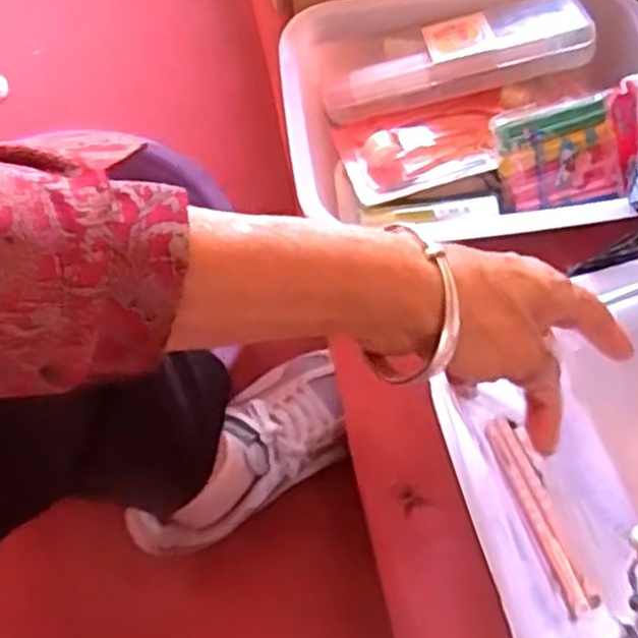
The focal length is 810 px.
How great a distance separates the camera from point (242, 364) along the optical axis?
0.739 m

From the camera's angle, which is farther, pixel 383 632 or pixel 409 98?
pixel 383 632

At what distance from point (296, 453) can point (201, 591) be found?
0.164 m

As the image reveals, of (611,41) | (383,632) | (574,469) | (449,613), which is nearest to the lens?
(574,469)

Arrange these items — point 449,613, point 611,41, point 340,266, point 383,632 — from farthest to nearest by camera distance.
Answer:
point 383,632, point 611,41, point 449,613, point 340,266

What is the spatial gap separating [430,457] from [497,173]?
0.208m

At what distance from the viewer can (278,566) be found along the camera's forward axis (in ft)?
2.387

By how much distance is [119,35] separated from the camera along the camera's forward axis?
96.2cm

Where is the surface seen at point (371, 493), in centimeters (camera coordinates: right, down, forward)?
(3.8, 12.0, 59.8)

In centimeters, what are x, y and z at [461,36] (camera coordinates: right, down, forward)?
(11.2, -22.1, 60.9)

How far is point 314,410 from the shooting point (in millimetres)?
695

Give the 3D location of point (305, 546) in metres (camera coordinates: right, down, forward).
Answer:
(-0.011, 0.191, 0.731)

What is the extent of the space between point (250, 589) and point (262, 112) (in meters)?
0.557

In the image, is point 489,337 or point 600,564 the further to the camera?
point 600,564

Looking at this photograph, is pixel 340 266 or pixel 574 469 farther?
pixel 574 469

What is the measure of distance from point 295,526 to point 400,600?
184 mm

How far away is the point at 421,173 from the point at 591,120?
12.8 cm

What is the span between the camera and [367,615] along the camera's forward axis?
27.72 inches

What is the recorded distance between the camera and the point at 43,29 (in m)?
0.943

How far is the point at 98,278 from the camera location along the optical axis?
26.2cm

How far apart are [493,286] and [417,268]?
0.035 meters

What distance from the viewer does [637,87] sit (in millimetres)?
572

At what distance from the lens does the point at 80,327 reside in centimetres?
26.9
